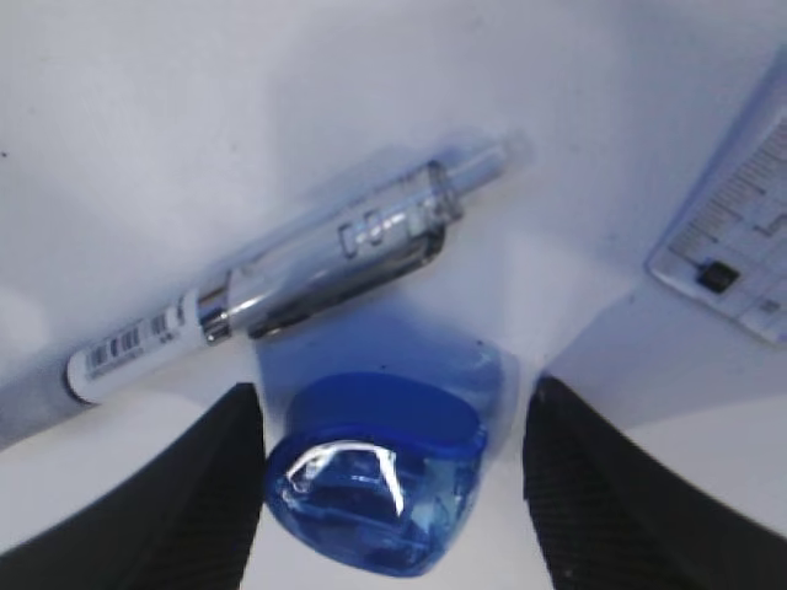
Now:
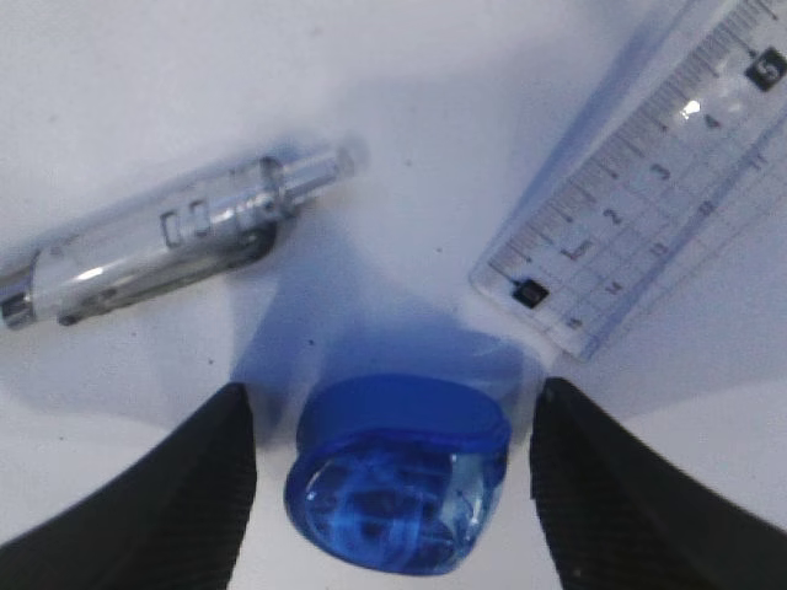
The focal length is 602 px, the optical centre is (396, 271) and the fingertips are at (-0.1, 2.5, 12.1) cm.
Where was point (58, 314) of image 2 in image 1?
[249, 328]
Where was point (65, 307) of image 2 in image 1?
[255, 322]
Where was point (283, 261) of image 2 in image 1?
[455, 260]
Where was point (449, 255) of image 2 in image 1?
[622, 242]
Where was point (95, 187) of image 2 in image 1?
[279, 204]
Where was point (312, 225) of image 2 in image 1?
[481, 222]
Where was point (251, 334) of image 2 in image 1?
[424, 337]
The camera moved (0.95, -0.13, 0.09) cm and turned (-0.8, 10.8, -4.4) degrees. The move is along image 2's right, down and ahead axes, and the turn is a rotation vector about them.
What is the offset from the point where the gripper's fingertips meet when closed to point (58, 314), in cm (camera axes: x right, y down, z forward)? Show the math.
Match in image 1: (249, 328)
Lens distortion: small
Without the rotation = (249, 328) rotated by (0.8, -10.8, 4.4) degrees = (118, 306)
Parallax in x = 118 − 58 = 60 px
Pixels from centre = 118 − 396 = -278 px
Depth = (focal length × move right − pixels from centre × move ahead) / parallax = (602 × 0.95 − (-278) × 0.09) / 60 = (571.9 − (-25.02)) / 60 = 596.92 / 60 = 9.9 cm
Right of the camera = (x − centre x) × depth / focal length = (58 − 396) × 9.9 / 602 = -5.6 cm
Down from the camera = (y − centre y) × depth / focal length = (314 − 271) × 9.9 / 602 = 0.7 cm
Offset = (right, down, depth) − fingertips = (-5.6, 0.7, 9.9) − (-0.1, 2.5, 12.1) = (-5.5, -1.8, -2.2) cm
Between the fingers? no
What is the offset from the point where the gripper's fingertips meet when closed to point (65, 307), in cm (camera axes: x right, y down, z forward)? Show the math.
Match in image 1: (255, 322)
Lens distortion: small
Without the rotation = (255, 322) rotated by (0.8, -10.8, 4.4) degrees = (125, 300)
Parallax in x = 125 − 65 = 60 px
Pixels from centre = 125 − 396 = -271 px
Depth = (focal length × move right − pixels from centre × move ahead) / parallax = (602 × 0.95 − (-271) × 0.09) / 60 = (571.9 − (-24.39)) / 60 = 596.29 / 60 = 9.9 cm
Right of the camera = (x − centre x) × depth / focal length = (65 − 396) × 9.9 / 602 = -5.4 cm
Down from the camera = (y − centre y) × depth / focal length = (307 − 271) × 9.9 / 602 = 0.6 cm
Offset = (right, down, depth) − fingertips = (-5.4, 0.6, 9.9) − (-0.1, 2.5, 12.1) = (-5.3, -1.9, -2.2) cm
Between the fingers? no
